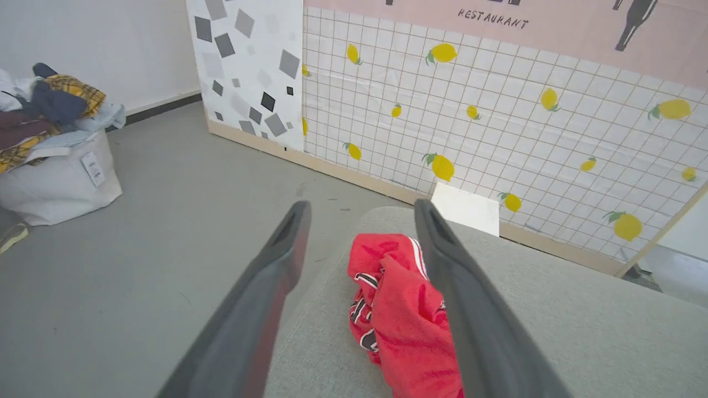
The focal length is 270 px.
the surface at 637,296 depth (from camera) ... 0.397 meters
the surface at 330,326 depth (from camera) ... 0.330 meters
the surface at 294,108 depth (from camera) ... 1.086 meters
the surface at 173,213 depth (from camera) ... 0.964 meters
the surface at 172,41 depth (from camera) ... 1.417 meters
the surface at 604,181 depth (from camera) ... 0.779 meters
